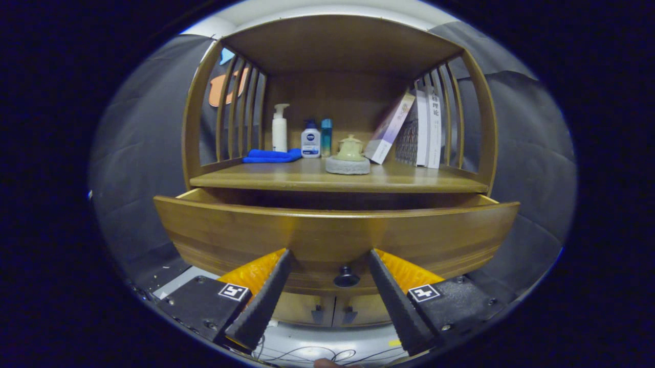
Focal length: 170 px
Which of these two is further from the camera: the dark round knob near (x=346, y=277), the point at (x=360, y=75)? point at (x=360, y=75)
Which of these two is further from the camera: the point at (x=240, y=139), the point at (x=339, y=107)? point at (x=339, y=107)
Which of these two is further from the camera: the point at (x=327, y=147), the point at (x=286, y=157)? point at (x=327, y=147)
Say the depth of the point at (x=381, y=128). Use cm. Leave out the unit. 42.7
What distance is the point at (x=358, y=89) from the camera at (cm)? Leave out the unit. 46.3
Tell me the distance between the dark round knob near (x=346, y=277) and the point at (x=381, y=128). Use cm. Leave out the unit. 43.0
